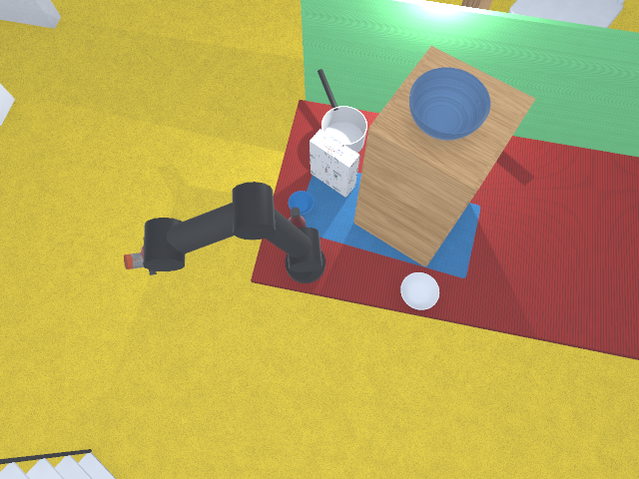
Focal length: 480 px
The distance separating the spot at pixel x=353, y=466 and the box near x=333, y=163 is roughly 1.33 metres.
Relative to the camera, the spot at pixel x=424, y=111 sits at a depth of 1.19 metres.
Of the box near x=333, y=163 and the pot near x=343, y=121, the shallower in depth is the box.
When the spot at pixel x=328, y=129 and the bowl near x=448, y=103 are compared by distance to the camera, the closer is the bowl near x=448, y=103.
The spot at pixel x=353, y=466 is at a depth of 2.07 metres.
